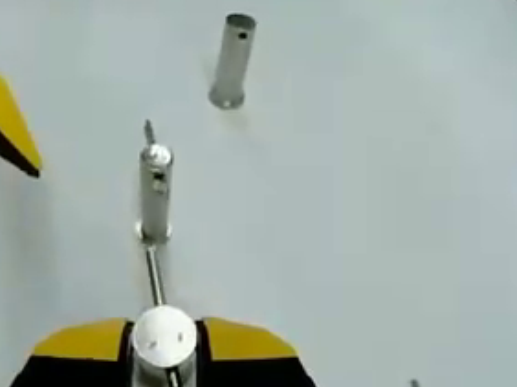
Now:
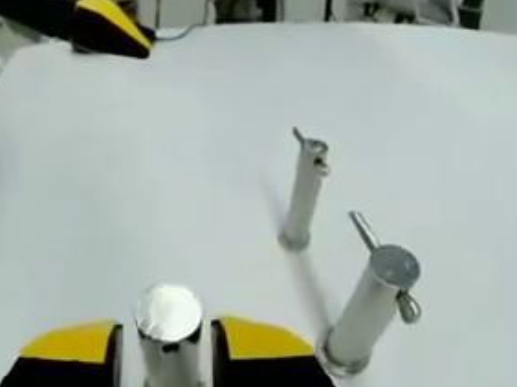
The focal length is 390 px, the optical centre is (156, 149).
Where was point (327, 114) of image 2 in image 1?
hidden
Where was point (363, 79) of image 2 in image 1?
[287, 17]
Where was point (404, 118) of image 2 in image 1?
[322, 70]
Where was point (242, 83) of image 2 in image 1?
[147, 17]
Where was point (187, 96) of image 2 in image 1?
[83, 34]
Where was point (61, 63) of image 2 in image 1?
out of view
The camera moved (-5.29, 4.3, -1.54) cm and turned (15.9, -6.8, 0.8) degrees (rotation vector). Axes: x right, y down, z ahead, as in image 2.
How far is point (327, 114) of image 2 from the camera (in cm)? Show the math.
In image 1: hidden, so can't triangulate
Depth ≈ 31.6 cm
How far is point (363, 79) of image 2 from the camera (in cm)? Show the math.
In image 1: (287, 17)
Lens distortion: too large to triangulate
Depth ≈ 37.6 cm
